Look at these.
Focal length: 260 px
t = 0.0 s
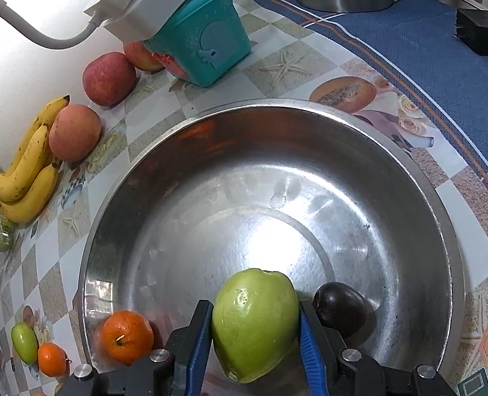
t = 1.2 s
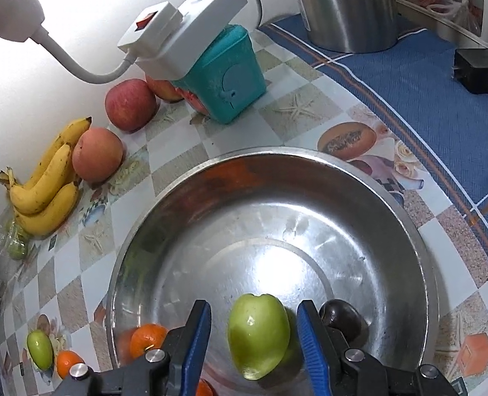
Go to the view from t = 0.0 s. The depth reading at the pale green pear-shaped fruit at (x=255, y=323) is 3.7 inches.
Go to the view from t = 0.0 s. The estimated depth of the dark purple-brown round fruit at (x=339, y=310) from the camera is 4.0 inches.
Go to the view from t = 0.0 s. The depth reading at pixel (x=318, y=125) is 5.4 inches.
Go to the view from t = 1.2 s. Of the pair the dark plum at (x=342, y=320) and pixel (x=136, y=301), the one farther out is pixel (x=136, y=301).
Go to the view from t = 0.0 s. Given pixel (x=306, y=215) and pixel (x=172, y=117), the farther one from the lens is pixel (x=172, y=117).
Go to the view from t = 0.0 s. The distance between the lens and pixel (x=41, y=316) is 8.7 inches.
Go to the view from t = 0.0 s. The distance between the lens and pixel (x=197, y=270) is 6.4 inches.
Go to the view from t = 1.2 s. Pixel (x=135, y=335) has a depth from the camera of 6.4 inches.
